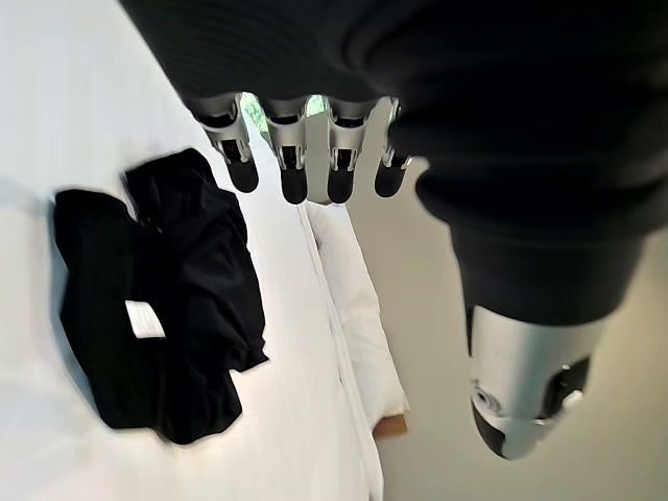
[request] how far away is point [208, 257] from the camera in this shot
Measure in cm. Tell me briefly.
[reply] The camera sees point [208, 257] at a depth of 31.4 cm.
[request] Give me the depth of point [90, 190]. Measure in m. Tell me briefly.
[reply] Looking through the camera, point [90, 190] is about 0.272 m away.
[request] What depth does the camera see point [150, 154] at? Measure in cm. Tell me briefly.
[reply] The distance between the lens and point [150, 154] is 37.7 cm.
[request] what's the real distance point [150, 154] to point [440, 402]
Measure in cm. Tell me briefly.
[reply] The straight-line distance between point [150, 154] and point [440, 402] is 139.7 cm.
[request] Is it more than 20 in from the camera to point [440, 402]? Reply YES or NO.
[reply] YES
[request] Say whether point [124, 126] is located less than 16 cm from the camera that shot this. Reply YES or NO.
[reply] NO
